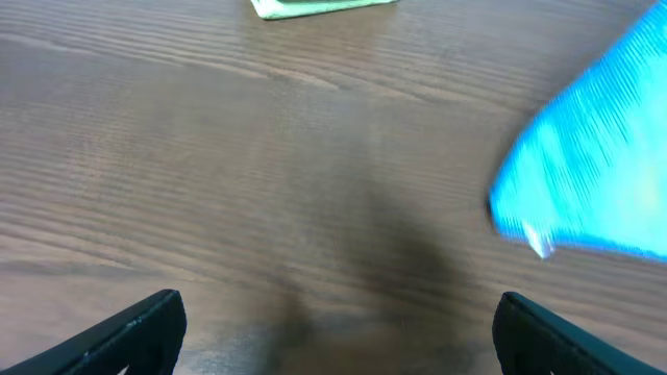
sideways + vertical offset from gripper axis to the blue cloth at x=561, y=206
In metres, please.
right 0.148, down 0.036
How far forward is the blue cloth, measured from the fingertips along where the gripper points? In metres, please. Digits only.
0.122
